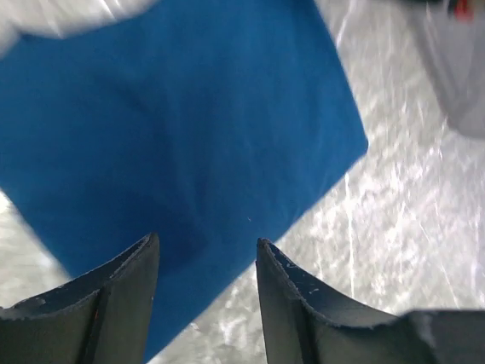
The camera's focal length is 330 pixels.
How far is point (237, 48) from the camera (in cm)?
22.8
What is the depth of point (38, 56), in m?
0.189
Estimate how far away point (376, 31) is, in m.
0.321
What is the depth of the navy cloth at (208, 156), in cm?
22.4
